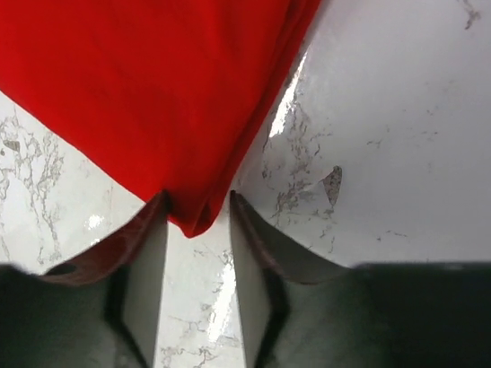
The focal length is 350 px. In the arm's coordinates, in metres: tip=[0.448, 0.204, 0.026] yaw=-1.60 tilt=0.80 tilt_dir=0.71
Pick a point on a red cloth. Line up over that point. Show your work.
Red cloth: pixel (148, 48)
Going straight down, the gripper lands at: (198, 201)
Gap right in the image: about -0.018 m
Gap up in the image: about 0.062 m
Image right, in the arm's axes = (cos(yaw), sin(yaw)) = (cos(-1.60), sin(-1.60)) = (-0.029, -1.000)
Image up, in the arm's axes = (-sin(yaw), cos(yaw)) = (1.000, -0.029)
Move = gap right * image right + gap up * image up = -0.018 * (-0.029, -1.000) + 0.062 * (1.000, -0.029) = (0.063, 0.016) m
New position = tip + move = (0.448, 0.204) + (0.063, 0.016) = (0.511, 0.220) m
Length of the move = sqrt(0.063^2 + 0.016^2) = 0.065 m
Lined up to begin with (within 0.02 m)? 0.065 >= 0.02, so no
